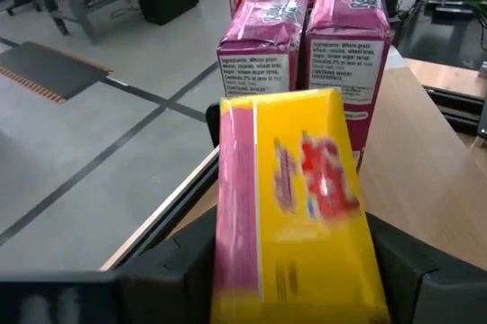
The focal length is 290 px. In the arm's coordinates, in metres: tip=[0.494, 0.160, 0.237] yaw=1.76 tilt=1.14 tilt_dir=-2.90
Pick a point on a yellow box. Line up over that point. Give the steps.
Yellow box: at (296, 194)
Where the gripper would land: (287, 214)
Gap right in the image ≈ 0.004 m
Gap up in the image ≈ -0.013 m, after correcting for the viewing angle (in raw pixels, the point is above the landing spot)
Image right, in the arm's axes = (cos(yaw), sin(yaw)) = (cos(1.76), sin(1.76)) = (-0.188, 0.982)
Image up, in the arm's axes = (-sin(yaw), cos(yaw)) = (-0.982, -0.188)
Move = gap right · image right + gap up · image up = 0.004 · (-0.188, 0.982) + (-0.013) · (-0.982, -0.188) = (0.012, 0.006) m
Target = tip + move = (0.494, 0.160) + (0.012, 0.006) = (0.506, 0.166) m
Distance to move = √(0.012² + 0.006²) = 0.013 m
Lined up before moving (within 0.02 m)? 0.013 < 0.02, so yes
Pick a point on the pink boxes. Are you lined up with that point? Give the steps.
Pink boxes: at (311, 53)
Where the gripper would land: (287, 214)
Gap right in the image ≈ 0.019 m
Gap up in the image ≈ 0.083 m
Image right, in the arm's axes = (cos(yaw), sin(yaw)) = (cos(1.76), sin(1.76)) = (-0.188, 0.982)
Image up, in the arm's axes = (-sin(yaw), cos(yaw)) = (-0.982, -0.188)
Move = gap right · image right + gap up · image up = 0.019 · (-0.188, 0.982) + 0.083 · (-0.982, -0.188) = (-0.085, 0.003) m
Target = tip + move = (0.494, 0.160) + (-0.085, 0.003) = (0.409, 0.163) m
Distance to move = √((-0.085)² + 0.003²) = 0.085 m
Lined up (within 0.02 m)? 0.085 ≥ 0.02, so no
